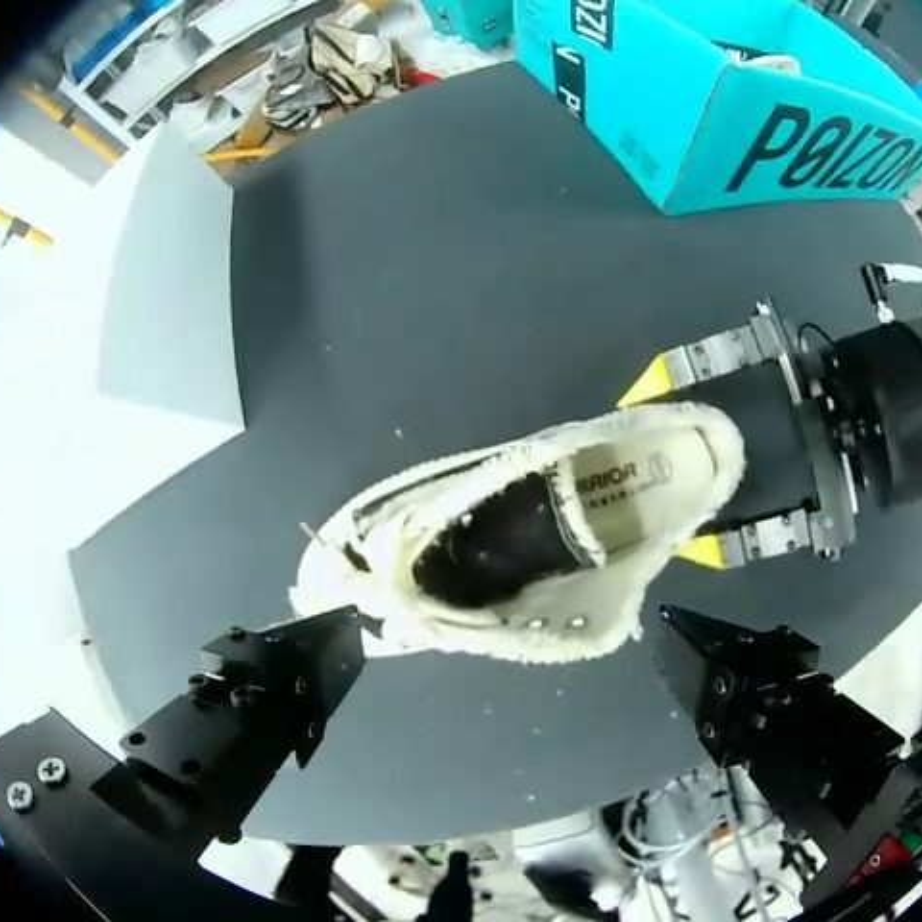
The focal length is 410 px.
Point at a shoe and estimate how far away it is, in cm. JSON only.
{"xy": [519, 548], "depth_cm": 17.6}
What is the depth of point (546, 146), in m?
0.260
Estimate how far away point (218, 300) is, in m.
0.249
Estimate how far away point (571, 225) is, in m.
0.254
